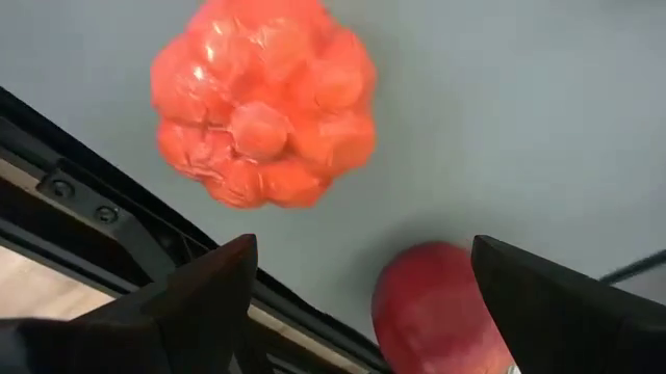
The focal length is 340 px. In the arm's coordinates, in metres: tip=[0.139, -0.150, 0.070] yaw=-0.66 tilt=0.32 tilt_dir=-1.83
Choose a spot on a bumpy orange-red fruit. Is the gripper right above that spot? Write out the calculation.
Bumpy orange-red fruit: pixel (261, 99)
Going straight down, the gripper lands at: (341, 152)
Offset right in the image ~ -0.029 m
Offset up in the image ~ 0.044 m
Image right, in the arm's axes = (cos(yaw), sin(yaw)) = (cos(-0.66), sin(-0.66)) = (0.790, -0.613)
Image up, in the arm's axes = (-sin(yaw), cos(yaw)) = (0.613, 0.790)
Move = offset right * image right + offset up * image up = -0.029 * (0.790, -0.613) + 0.044 * (0.613, 0.790) = (0.004, 0.053) m
Goal = tip + move = (0.139, -0.150) + (0.004, 0.053) = (0.143, -0.097) m
Distance to move = sqrt(0.004**2 + 0.053**2) = 0.053 m
Lined up (within 0.02 m)? 0.053 >= 0.02, so no
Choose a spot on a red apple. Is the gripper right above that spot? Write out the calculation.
Red apple: pixel (432, 305)
Going straight down, the gripper lands at: (341, 152)
Offset right in the image ~ 0.034 m
Offset up in the image ~ -0.051 m
Image right, in the arm's axes = (cos(yaw), sin(yaw)) = (cos(-0.66), sin(-0.66)) = (0.790, -0.613)
Image up, in the arm's axes = (-sin(yaw), cos(yaw)) = (0.613, 0.790)
Move = offset right * image right + offset up * image up = 0.034 * (0.790, -0.613) + (-0.051) * (0.613, 0.790) = (-0.004, -0.061) m
Goal = tip + move = (0.139, -0.150) + (-0.004, -0.061) = (0.135, -0.211) m
Distance to move = sqrt((-0.004)**2 + (-0.061)**2) = 0.061 m
Lined up (within 0.02 m)? 0.061 >= 0.02, so no
